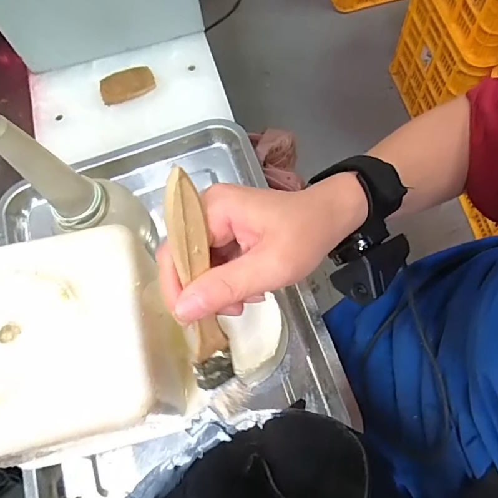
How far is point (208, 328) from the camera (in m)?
0.199
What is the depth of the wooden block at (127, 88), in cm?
53.1
